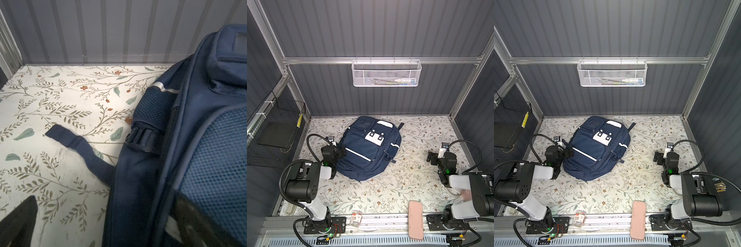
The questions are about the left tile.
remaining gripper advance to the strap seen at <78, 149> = 10.3 cm.
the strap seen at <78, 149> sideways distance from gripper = 3.7 cm left.
